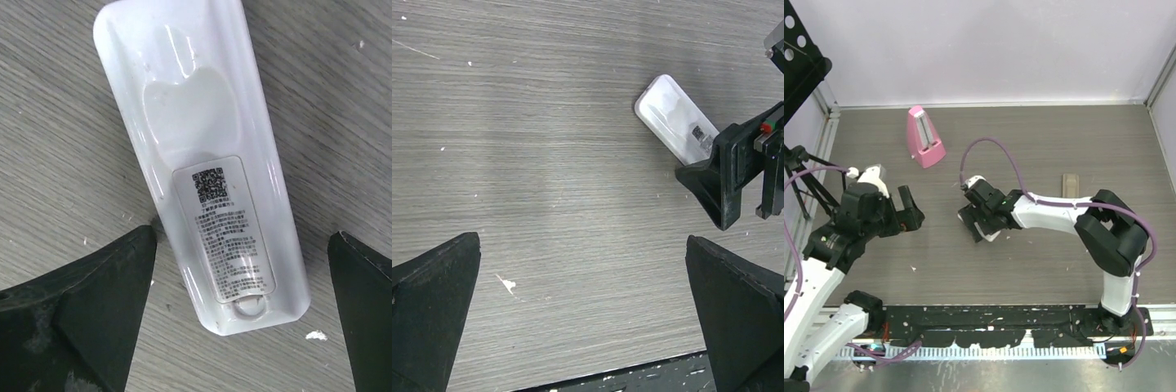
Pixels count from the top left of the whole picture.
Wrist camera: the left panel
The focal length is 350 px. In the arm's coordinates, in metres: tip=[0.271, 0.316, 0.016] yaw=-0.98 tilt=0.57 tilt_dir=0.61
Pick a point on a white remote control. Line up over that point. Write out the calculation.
White remote control: at (202, 147)
Spot straight below the gripper: (240, 236)
Gap right in the picture ≈ -0.012 m
Gap up in the picture ≈ 0.041 m
Picture right, in the arm's axes = (cos(yaw), sin(yaw)) = (cos(-0.98), sin(-0.98)) = (0.557, -0.830)
Picture up, in the arm's axes = (-sin(yaw), cos(yaw)) = (0.830, 0.557)
Move = gap right * picture right + gap up * picture up = -0.012 * (0.557, -0.830) + 0.041 * (0.830, 0.557) = (0.027, 0.033) m
New position = tip + move = (0.271, 0.316) + (0.027, 0.033) = (0.298, 0.349) m
Length of the move = sqrt(0.027^2 + 0.033^2) = 0.043 m
Lined up before the move (within 0.02 m)? 0.043 >= 0.02, so no
